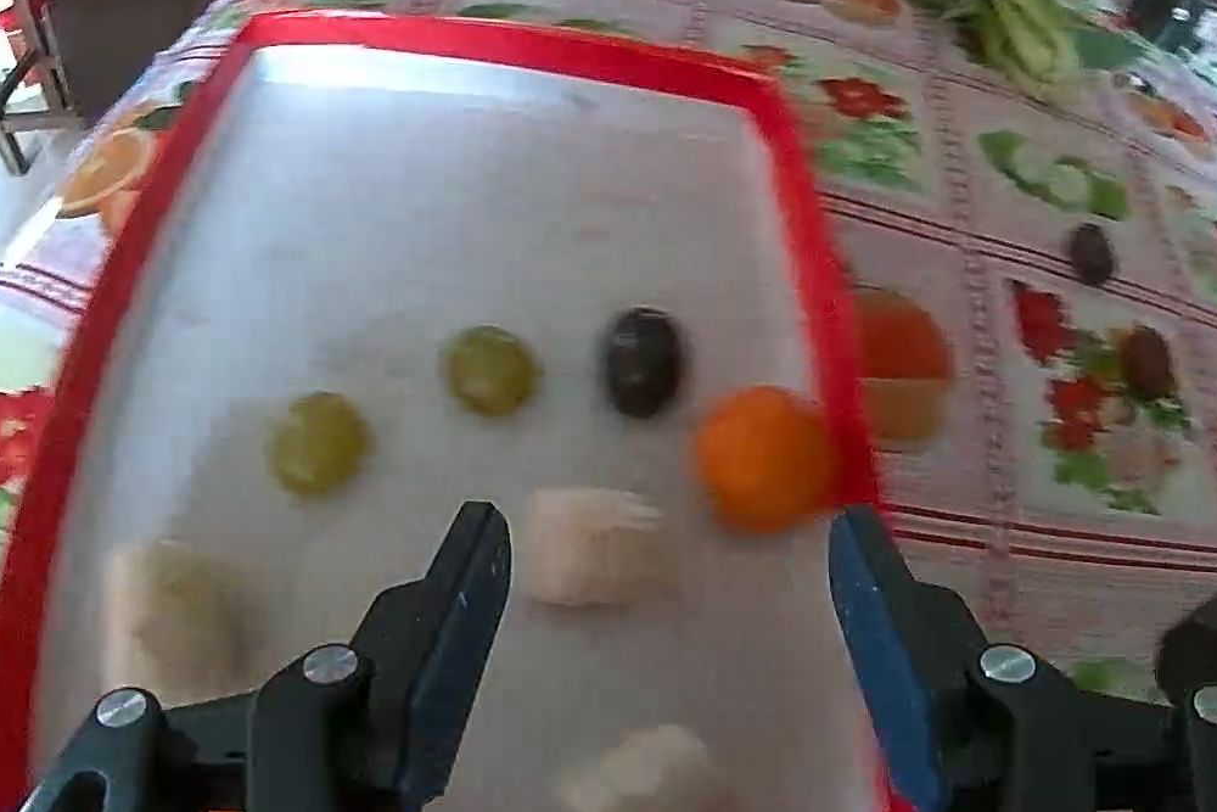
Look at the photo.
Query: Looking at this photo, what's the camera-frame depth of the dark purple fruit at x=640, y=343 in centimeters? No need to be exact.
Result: 19 cm.
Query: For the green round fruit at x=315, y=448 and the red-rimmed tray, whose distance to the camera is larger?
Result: The red-rimmed tray.
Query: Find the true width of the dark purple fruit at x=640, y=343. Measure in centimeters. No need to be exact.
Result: 2 cm.
